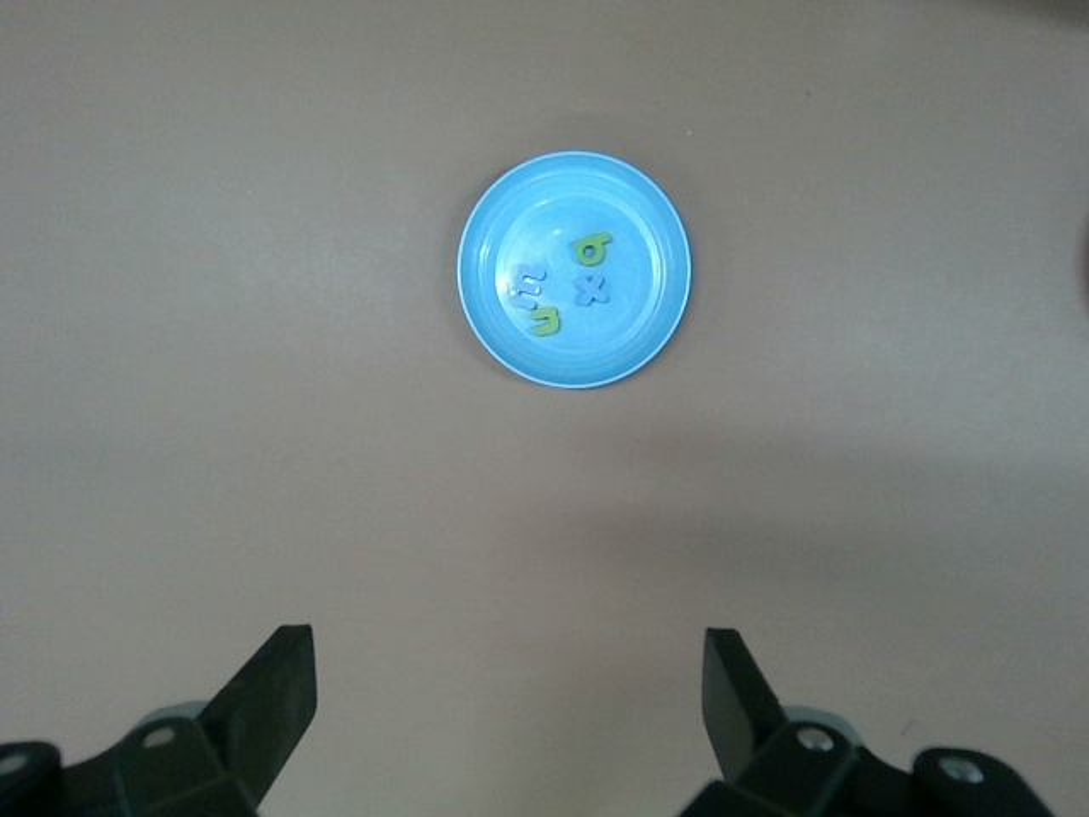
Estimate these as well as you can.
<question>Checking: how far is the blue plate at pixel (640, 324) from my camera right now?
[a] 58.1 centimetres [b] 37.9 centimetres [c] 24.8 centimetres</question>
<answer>[a]</answer>
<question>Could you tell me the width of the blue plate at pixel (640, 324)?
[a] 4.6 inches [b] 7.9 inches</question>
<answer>[b]</answer>
